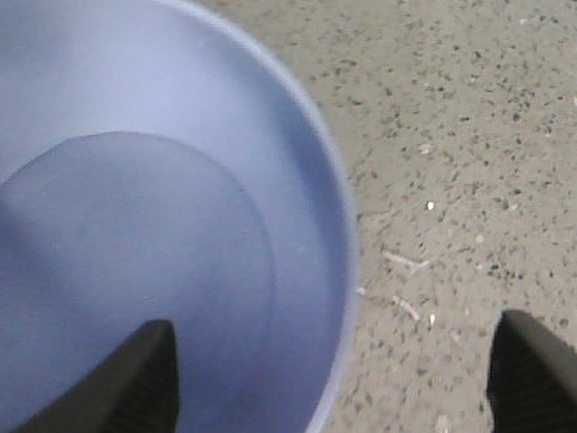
What's the distance to the spot at <160, 143> from the camera position?
Answer:
About 23.8 cm
What's the distance to the spot at <517, 417> from the camera position?
Answer:
About 10.2 cm
What's the distance to the spot at <136, 195> from the camera position?
Answer:
About 23.3 cm
